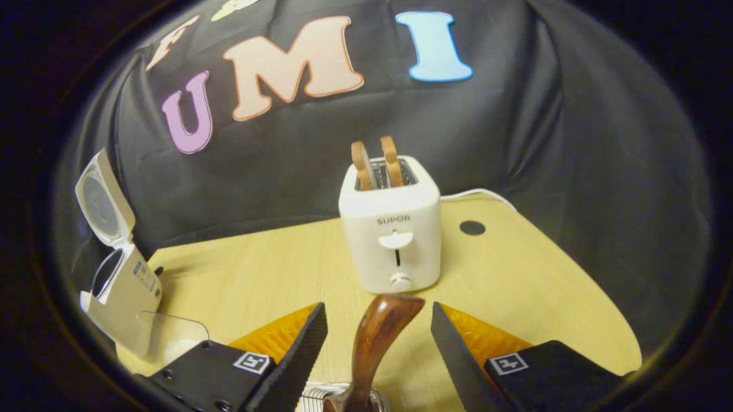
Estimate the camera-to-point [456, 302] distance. Approximately 10.1 inches.
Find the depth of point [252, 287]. Roughly 13.5 inches from the viewpoint.
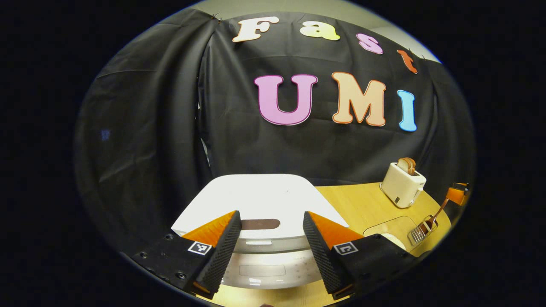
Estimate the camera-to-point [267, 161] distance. Approximately 26.8 inches.
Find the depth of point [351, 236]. Roughly 3.1 inches from the viewpoint.
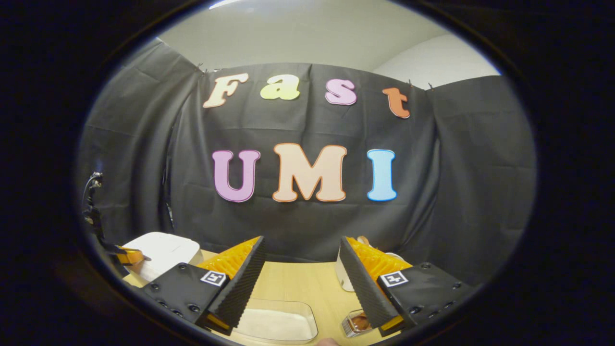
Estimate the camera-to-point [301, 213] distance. Approximately 29.4 inches.
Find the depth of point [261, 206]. Roughly 29.0 inches from the viewpoint.
